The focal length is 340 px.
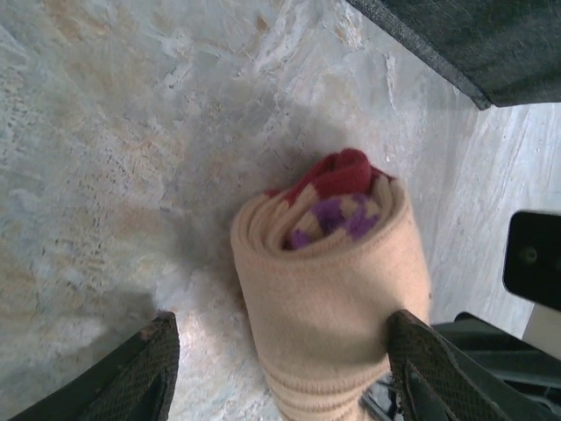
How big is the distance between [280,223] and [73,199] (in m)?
0.055

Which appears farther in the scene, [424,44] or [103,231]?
[424,44]

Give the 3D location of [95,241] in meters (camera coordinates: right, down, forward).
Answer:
(-0.046, 0.007, 0.084)

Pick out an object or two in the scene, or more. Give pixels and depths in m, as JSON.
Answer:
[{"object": "organizer box", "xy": [465, 45], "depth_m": 0.161}, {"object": "peach sock", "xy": [329, 290], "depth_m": 0.090}]

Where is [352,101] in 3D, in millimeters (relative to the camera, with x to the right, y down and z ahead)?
(31, -47, 145)

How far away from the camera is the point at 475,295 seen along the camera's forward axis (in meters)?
0.305

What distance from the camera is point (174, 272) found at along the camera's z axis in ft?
0.329

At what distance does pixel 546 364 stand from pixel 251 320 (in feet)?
0.370

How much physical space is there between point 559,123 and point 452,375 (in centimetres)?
53.6

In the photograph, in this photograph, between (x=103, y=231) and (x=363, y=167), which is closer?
(x=103, y=231)

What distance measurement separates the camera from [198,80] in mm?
97

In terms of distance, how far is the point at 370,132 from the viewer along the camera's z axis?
6.19 inches

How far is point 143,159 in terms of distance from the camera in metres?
0.089

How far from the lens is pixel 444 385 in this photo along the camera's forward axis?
63 mm

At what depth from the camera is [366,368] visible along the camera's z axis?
9.6 centimetres

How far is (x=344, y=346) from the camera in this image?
0.093m

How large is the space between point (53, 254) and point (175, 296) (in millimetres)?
35

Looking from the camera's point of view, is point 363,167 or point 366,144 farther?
point 366,144
